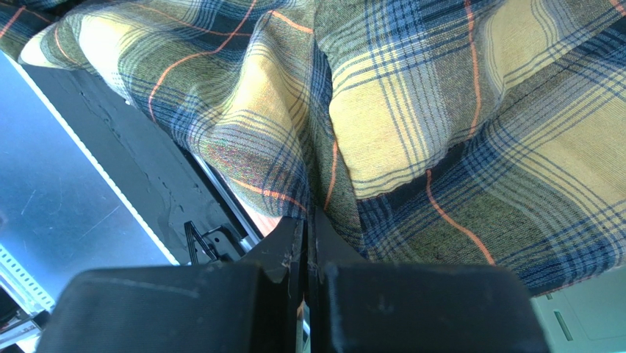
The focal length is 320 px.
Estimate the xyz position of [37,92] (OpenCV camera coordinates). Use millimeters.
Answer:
(-314, -95, 363)

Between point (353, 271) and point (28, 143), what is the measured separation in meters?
0.526

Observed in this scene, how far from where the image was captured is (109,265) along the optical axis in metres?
0.461

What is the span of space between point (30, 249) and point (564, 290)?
2.297ft

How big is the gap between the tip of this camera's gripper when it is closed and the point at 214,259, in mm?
265

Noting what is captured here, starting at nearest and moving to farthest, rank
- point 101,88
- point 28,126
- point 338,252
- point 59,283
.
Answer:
point 338,252, point 101,88, point 28,126, point 59,283

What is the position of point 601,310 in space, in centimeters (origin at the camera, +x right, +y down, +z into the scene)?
(19.2, 9.0, 20.7)

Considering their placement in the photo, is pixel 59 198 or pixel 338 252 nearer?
pixel 338 252

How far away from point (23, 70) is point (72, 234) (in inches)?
9.16

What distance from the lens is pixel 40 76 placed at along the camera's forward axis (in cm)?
35.1

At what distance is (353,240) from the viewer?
0.444 ft

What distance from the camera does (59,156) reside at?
15.65 inches

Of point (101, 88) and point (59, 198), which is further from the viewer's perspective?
point (59, 198)

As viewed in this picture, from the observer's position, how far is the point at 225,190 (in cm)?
34.1

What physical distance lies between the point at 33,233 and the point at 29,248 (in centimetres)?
4.3

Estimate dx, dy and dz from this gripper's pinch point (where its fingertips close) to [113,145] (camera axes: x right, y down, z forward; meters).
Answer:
(-0.223, -0.050, 0.210)

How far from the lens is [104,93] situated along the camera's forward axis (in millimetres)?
335

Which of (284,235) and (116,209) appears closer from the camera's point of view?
(284,235)

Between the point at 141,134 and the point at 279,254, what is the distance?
1.033 feet

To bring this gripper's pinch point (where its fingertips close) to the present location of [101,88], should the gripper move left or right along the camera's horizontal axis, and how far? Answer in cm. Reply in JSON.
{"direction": "left", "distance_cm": 22.0}

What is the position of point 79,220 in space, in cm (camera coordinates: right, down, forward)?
(-32.2, 6.6, 44.0)

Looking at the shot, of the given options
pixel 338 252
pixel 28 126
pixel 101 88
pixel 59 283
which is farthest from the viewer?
pixel 59 283

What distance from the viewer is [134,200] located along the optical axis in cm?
38.5

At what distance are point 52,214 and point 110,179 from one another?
15.6cm

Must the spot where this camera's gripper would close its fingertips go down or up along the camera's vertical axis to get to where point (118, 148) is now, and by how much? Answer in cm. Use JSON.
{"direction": "up", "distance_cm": 4.6}

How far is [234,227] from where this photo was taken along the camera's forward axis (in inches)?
14.12

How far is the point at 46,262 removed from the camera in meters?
0.512
